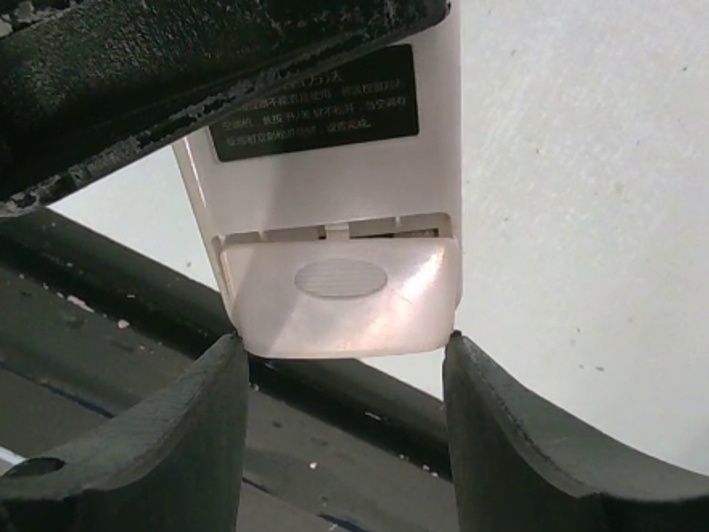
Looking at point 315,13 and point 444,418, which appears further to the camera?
point 444,418

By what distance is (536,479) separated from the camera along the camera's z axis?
71 mm

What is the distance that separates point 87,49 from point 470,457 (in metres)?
0.09

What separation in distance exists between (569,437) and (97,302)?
30.1cm

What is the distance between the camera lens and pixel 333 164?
0.12 m

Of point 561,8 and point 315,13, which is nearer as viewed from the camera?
point 315,13

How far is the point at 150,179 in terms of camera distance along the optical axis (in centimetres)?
30.4

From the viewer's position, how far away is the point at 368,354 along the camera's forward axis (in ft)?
0.49

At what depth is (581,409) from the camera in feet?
1.05

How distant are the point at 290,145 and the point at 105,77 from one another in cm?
3.6

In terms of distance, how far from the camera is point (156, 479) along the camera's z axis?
73 mm

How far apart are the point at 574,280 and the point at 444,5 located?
0.715 feet

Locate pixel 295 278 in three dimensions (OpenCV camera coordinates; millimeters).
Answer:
(-13, 3, 138)

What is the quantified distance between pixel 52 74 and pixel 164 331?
0.25 m

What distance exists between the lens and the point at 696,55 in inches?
9.87

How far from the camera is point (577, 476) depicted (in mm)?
68

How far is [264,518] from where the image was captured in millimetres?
368

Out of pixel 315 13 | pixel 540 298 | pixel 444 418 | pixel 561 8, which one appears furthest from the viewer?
pixel 444 418

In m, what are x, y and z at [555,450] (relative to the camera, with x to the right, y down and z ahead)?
(0.026, 0.024, 0.080)

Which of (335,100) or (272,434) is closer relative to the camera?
(335,100)

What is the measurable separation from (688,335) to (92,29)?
0.959ft

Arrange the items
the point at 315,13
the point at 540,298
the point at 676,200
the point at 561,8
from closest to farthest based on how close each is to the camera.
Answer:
the point at 315,13 → the point at 561,8 → the point at 676,200 → the point at 540,298

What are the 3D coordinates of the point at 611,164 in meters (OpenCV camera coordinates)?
(0.111, -0.044, 0.272)
